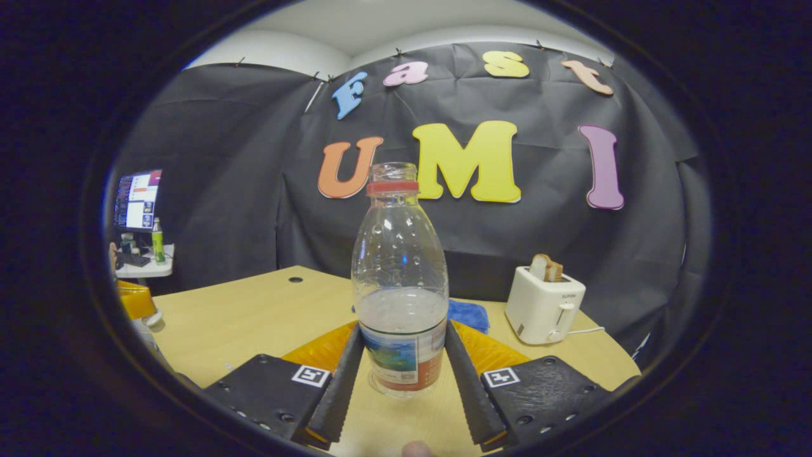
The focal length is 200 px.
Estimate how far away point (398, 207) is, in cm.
11.1
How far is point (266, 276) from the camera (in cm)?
67.8
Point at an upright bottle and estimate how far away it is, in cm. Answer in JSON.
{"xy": [400, 285], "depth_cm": 10.3}
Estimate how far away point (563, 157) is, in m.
0.456
